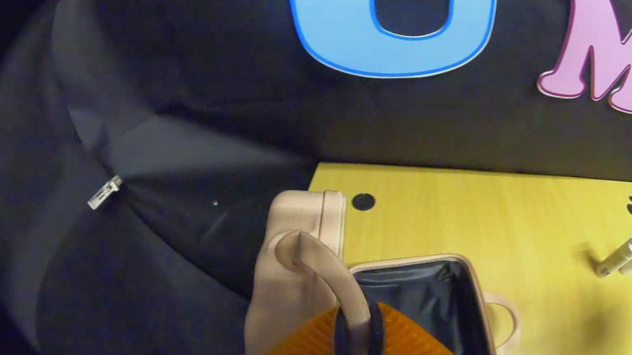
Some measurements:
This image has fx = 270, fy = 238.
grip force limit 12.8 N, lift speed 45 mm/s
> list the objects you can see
open case with handles, gripper, black cloth, cutout letters, small metallic item, silver clip
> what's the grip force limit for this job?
The grip force limit is 12.8 N.
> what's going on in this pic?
A gripper with orange parts is over an open beige-pink case with a dark lining on a yellow wooden surface, with black cloth and colorful letters behind it.
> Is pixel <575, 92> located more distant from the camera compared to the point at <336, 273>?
Yes
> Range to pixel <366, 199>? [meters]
0.578 metres
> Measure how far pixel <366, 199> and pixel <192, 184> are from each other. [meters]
0.394 metres
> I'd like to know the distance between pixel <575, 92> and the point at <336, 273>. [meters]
0.553 metres
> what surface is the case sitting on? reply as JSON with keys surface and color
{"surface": "wooden tabletop", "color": "yellow"}
